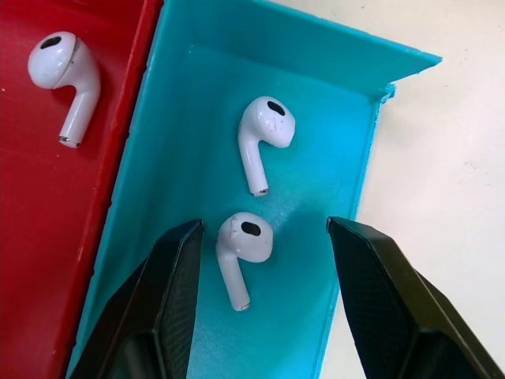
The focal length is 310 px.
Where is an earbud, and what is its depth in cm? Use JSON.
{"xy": [246, 236], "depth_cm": 9.1}
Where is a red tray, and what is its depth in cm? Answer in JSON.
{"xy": [57, 185], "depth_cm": 10.9}
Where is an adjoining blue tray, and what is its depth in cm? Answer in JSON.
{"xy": [223, 53], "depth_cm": 11.1}
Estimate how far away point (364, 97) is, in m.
0.12
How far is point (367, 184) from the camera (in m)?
0.13
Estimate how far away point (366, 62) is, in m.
0.10
